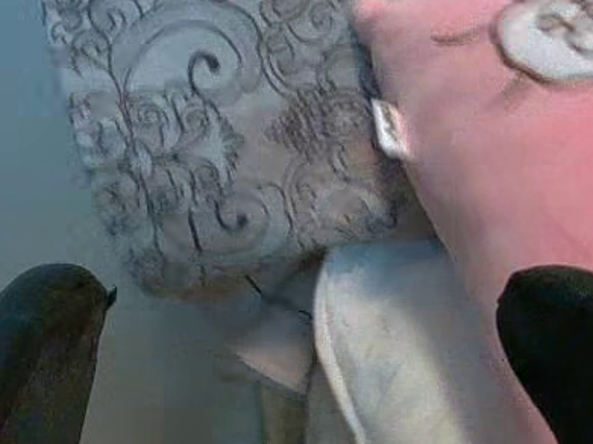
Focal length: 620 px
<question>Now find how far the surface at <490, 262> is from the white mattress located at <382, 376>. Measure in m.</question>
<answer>0.132 m.</answer>
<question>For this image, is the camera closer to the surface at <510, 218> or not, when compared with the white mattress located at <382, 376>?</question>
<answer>Yes.</answer>
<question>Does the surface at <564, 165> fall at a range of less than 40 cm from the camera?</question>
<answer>Yes.</answer>
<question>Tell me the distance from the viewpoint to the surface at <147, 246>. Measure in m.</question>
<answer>0.389 m.</answer>
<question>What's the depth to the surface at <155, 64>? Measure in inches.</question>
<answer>13.9 in.</answer>
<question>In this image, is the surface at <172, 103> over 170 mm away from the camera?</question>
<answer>Yes.</answer>
